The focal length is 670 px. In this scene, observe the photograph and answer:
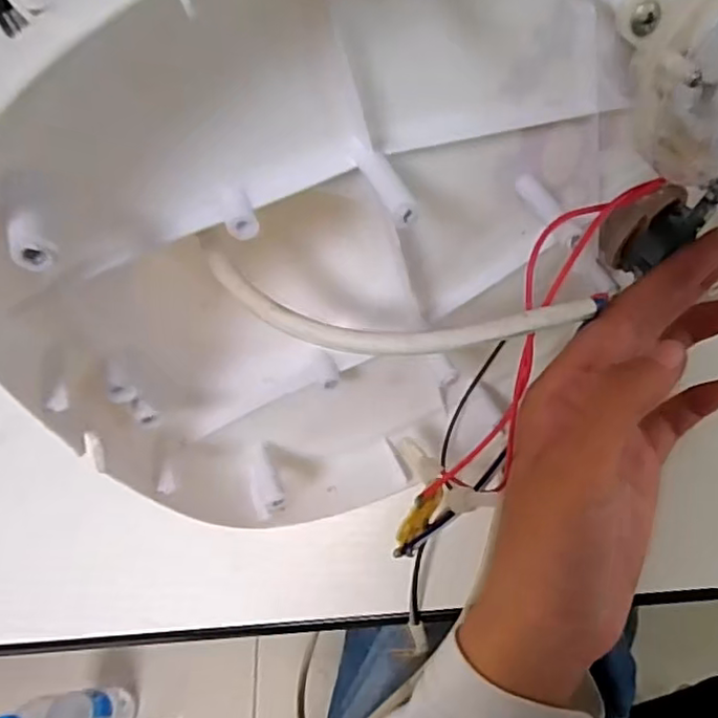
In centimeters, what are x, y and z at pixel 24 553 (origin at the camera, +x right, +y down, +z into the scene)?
(-48.8, 30.1, 113.4)

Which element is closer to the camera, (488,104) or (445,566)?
(488,104)

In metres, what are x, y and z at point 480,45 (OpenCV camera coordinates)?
(0.031, -0.075, 0.163)

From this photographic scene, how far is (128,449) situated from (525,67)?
0.486 feet

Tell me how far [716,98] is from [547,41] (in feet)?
0.15

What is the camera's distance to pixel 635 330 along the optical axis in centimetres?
21.4

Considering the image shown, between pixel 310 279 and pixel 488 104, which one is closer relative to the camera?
pixel 488 104

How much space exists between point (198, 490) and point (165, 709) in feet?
4.05

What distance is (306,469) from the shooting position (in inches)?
10.05

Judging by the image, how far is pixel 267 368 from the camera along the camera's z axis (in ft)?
0.73

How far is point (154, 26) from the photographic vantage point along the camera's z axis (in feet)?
0.45

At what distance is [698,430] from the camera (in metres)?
0.26

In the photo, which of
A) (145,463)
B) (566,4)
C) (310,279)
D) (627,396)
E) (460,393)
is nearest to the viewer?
(566,4)

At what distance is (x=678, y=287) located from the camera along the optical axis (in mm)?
212

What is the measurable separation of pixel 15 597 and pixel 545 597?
1.11 m

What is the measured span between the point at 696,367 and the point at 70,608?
1135 mm

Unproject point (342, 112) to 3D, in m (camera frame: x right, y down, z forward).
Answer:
(-0.002, -0.055, 0.159)

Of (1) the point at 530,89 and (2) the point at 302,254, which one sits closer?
(1) the point at 530,89

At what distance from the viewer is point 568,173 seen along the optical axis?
20.4cm

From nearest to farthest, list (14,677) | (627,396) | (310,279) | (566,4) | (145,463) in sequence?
(566,4) < (627,396) < (145,463) < (310,279) < (14,677)

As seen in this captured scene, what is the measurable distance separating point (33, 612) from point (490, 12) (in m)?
1.19

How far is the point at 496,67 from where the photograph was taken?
169 millimetres

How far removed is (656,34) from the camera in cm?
14.5
